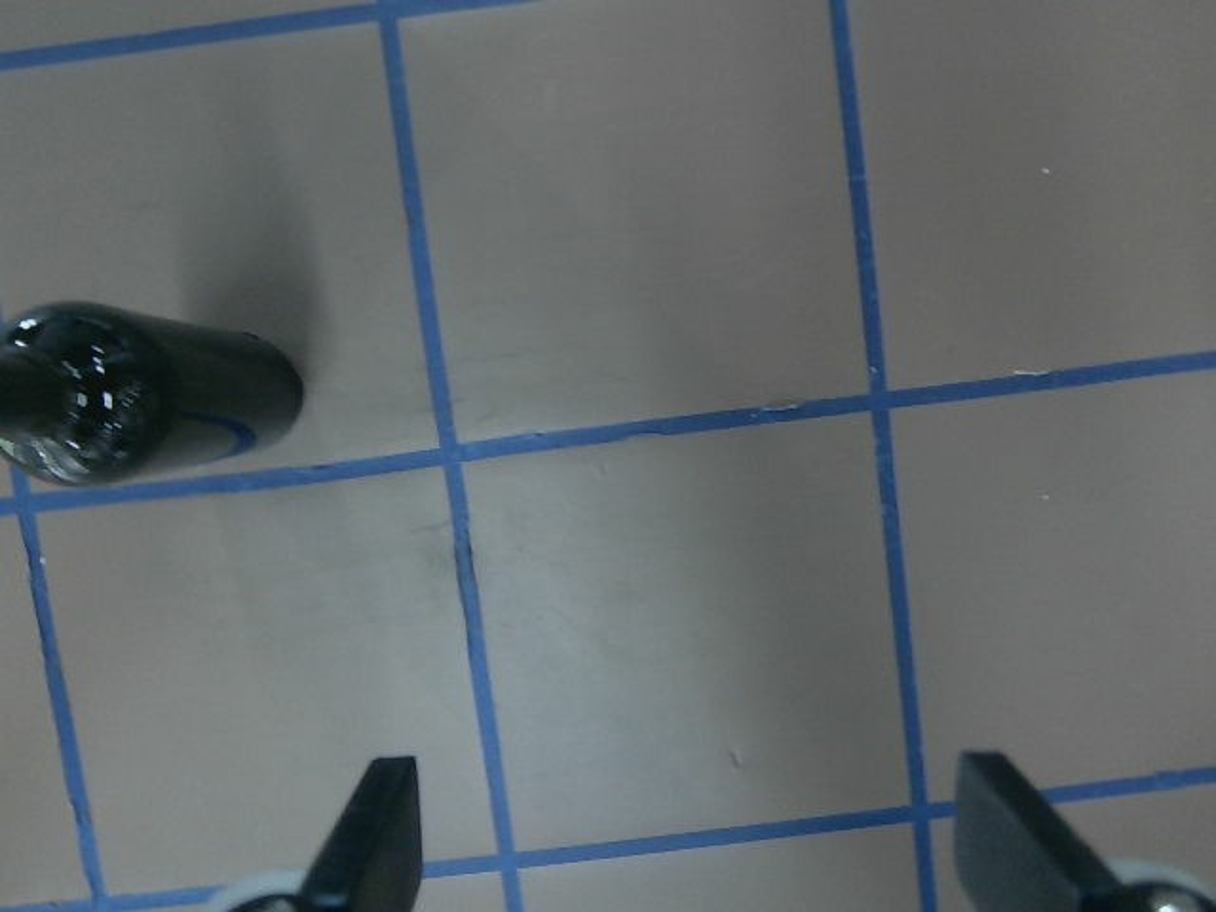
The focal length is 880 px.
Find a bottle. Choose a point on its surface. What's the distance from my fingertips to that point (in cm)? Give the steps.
Where the fingertips would meet: pixel (681, 774), depth ≈ 16.0 cm
Bottle: pixel (116, 394), depth ≈ 32.5 cm
Forward = object depth - fingertip depth = 32.5 - 16.0 = 16.5 cm
Right of the fingertips ≈ -19.7 cm
Down from the fingertips ≈ -8.1 cm
Straight-line distance = √(forward² + right² + down²) = √(16.5² + (-19.7)² + (-8.1)²) = 26.9 cm
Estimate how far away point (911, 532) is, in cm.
49.5
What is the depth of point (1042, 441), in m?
0.491
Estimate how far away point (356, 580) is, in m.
0.496
